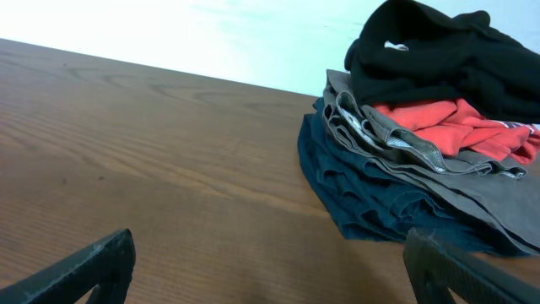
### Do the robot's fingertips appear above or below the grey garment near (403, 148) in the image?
The robot's fingertips appear below the grey garment near (403, 148) in the image.

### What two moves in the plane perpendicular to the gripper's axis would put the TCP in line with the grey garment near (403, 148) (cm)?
Move the gripper 13.2 cm to the right and 3.7 cm down.

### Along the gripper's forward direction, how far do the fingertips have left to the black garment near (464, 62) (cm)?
22.0 cm in the pointing direction.

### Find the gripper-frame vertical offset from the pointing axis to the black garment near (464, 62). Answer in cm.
The gripper should go 3.8 cm up.

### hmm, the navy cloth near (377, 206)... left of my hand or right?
Right!

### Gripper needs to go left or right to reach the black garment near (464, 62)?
Right!

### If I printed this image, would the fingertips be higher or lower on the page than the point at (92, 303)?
The fingertips are higher in the image.

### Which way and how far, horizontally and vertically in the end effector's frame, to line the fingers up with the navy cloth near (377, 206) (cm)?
To line the gripper up with the navy cloth near (377, 206) in its own frame, it should move 11.4 cm to the right and 10.0 cm down.

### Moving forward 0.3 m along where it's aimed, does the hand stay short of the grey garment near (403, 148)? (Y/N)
N.

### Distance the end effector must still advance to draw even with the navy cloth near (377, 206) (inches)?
Approx. 6.5 in.

